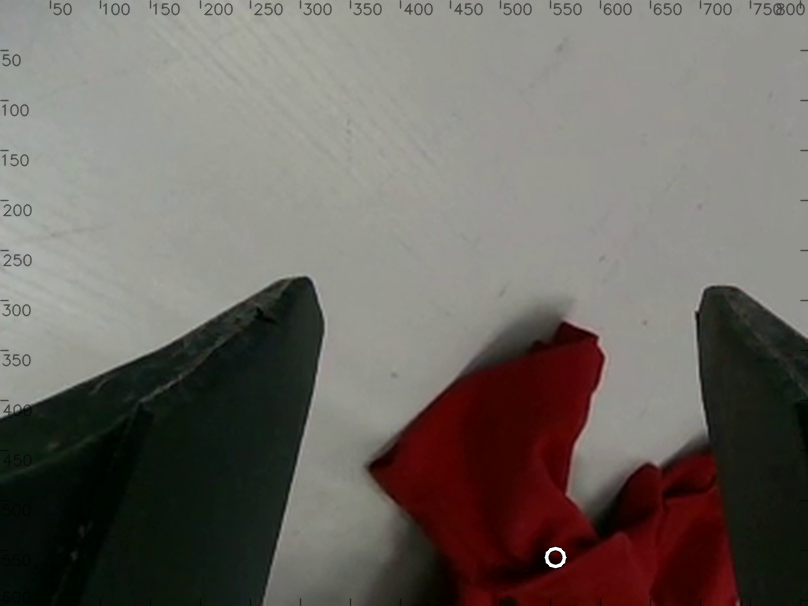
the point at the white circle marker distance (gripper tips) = 26.9 cm.
